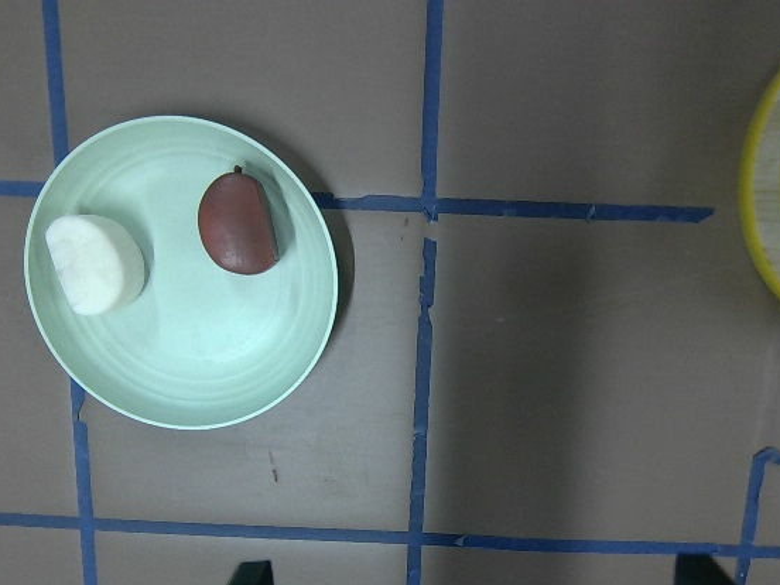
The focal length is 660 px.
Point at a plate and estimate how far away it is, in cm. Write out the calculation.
Location: (212, 345)
Endpoints: (67, 159), (295, 387)
Apparent span = √((295 - 67)² + (387 - 159)²) = 322 px
True span ≈ 19.7 cm
Distance = focal length × true span / apparent span = 660 × 19.7 / 322 = 40.4 cm
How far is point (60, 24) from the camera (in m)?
0.41
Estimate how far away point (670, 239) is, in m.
0.43
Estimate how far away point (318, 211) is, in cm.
40.2
